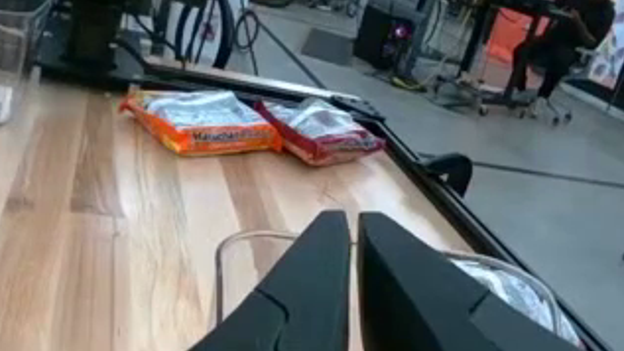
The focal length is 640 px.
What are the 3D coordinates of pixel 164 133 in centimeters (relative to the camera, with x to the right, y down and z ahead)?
(-14.5, -4.2, 62.0)

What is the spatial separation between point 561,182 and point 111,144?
4.377m

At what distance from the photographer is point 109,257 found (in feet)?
1.417

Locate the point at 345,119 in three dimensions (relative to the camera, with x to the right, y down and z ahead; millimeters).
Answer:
(39, -66, 748)

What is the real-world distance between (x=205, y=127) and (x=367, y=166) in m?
0.207

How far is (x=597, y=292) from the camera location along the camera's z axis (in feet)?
9.964

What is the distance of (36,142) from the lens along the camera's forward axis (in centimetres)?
55.8

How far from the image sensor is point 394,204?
66.4cm

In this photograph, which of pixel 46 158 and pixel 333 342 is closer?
pixel 333 342

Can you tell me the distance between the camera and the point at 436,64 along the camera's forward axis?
6.352m

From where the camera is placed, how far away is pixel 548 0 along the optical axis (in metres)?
5.632

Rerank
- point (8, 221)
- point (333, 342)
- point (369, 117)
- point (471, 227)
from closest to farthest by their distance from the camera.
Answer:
point (333, 342), point (8, 221), point (471, 227), point (369, 117)

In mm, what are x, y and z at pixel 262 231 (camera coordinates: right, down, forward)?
(-41, 46, 529)

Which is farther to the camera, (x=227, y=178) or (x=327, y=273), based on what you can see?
(x=227, y=178)

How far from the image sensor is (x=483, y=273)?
0.484 metres

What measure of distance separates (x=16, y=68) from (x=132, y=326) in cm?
32.8

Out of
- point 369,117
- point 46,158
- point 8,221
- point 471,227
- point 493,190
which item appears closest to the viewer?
point 8,221

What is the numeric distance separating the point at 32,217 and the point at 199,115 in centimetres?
23.6

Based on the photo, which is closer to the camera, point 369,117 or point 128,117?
point 128,117

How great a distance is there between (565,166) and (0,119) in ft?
15.854

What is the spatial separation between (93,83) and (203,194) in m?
0.253

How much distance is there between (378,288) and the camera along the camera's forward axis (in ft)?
0.286

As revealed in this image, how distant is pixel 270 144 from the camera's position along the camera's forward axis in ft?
2.258
